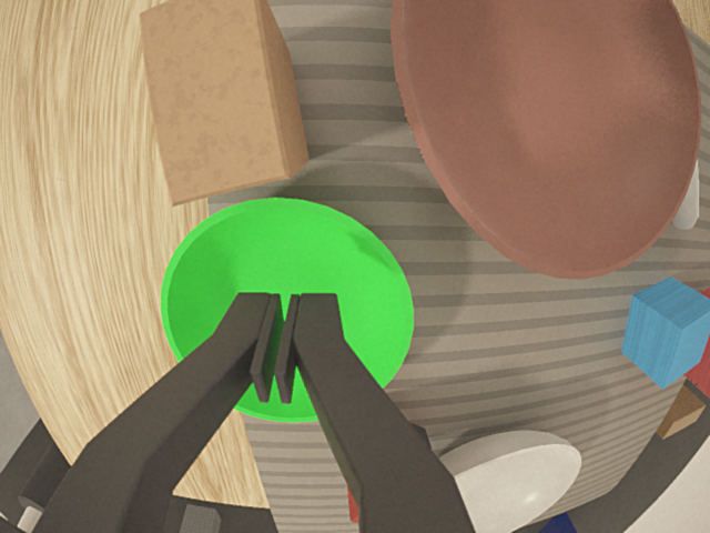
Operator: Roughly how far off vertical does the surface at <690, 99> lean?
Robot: 13°
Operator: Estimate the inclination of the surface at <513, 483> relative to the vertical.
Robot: 57°
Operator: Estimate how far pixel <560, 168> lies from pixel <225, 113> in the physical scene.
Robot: 133 millimeters
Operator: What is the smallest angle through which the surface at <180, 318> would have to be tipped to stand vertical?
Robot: 28°
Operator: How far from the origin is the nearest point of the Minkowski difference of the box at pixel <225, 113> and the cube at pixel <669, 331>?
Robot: 198 millimeters
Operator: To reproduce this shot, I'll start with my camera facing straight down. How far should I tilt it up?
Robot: 21°
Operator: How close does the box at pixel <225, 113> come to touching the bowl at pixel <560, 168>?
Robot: 28 millimeters
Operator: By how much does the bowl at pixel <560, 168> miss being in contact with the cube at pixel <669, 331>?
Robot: 64 millimeters
